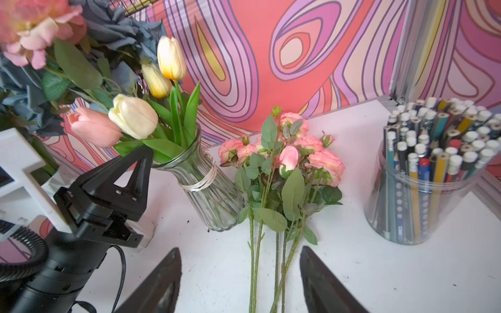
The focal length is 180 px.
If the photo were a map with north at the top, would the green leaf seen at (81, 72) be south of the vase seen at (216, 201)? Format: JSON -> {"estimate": "no"}
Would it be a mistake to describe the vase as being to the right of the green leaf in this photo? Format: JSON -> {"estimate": "no"}
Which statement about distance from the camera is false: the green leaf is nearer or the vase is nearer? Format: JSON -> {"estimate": "the vase is nearer"}
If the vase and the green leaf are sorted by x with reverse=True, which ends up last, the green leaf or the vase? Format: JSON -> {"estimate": "the green leaf"}
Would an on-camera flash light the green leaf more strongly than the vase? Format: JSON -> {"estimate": "yes"}
